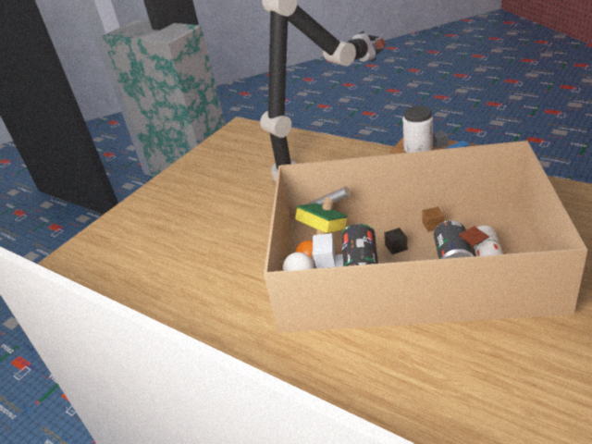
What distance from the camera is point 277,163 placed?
1.651 m

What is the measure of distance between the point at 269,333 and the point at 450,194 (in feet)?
1.949

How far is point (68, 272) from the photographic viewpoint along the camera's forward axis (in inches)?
58.28

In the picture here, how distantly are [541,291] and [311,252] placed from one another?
49.3 centimetres

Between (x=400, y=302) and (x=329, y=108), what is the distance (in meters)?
2.836

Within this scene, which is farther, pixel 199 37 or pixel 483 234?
pixel 199 37

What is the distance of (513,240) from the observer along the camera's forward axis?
1325 millimetres

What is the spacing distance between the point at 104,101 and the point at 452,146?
11.026 ft

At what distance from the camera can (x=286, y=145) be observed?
5.313 ft

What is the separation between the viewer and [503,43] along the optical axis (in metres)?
4.243

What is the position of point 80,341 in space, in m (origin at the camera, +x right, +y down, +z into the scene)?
(-0.500, 0.279, 1.317)

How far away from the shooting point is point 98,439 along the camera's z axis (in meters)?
1.844

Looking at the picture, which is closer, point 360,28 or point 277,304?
point 277,304

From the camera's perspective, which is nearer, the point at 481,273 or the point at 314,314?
the point at 481,273

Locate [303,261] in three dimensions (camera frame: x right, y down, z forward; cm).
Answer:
(1.7, 8.3, 119.2)

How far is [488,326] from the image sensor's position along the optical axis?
113.7 cm

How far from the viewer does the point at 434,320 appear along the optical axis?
45.71 inches

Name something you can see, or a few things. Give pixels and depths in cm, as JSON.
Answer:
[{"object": "can", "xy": [451, 240], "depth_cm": 124.4}, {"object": "block", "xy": [396, 240], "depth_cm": 132.4}]
